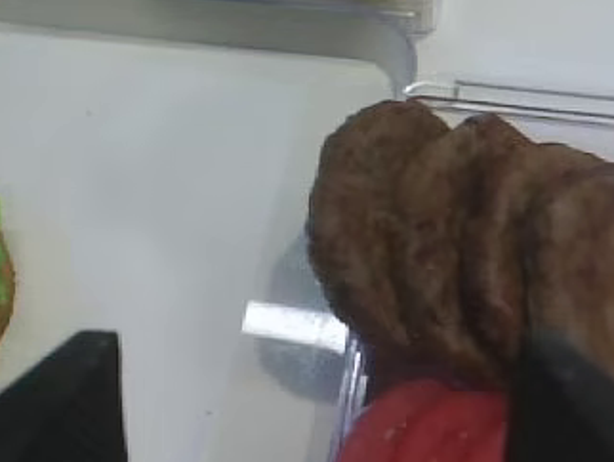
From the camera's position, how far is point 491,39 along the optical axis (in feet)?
1.306

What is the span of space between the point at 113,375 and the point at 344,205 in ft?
0.575

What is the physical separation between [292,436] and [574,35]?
0.667ft

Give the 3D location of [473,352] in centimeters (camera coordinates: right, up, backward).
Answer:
(5.3, -3.9, -29.8)

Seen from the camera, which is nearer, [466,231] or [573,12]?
[466,231]

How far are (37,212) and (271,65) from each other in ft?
0.391

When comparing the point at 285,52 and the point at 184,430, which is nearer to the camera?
the point at 184,430

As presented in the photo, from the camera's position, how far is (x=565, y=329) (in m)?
0.283

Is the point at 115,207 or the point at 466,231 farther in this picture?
the point at 115,207

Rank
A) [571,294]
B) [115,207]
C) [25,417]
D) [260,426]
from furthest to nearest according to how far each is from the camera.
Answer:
[115,207]
[260,426]
[571,294]
[25,417]

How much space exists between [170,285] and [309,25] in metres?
0.125

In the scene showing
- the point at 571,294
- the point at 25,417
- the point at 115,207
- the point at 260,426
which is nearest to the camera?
the point at 25,417

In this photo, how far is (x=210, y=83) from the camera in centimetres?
41.1

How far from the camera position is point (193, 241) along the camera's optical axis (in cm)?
38.2

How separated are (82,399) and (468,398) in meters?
0.216

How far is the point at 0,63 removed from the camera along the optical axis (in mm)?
433

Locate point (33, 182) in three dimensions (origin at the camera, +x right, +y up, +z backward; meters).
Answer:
(-0.118, 0.021, -0.405)

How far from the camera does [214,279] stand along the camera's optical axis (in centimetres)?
37.4

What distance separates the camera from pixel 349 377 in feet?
1.044

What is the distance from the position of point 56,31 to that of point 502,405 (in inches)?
10.55

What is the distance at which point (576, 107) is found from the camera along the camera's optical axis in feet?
1.242

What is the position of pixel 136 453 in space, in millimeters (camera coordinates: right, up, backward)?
(-64, -83, -353)

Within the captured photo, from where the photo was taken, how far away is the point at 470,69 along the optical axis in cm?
39.4
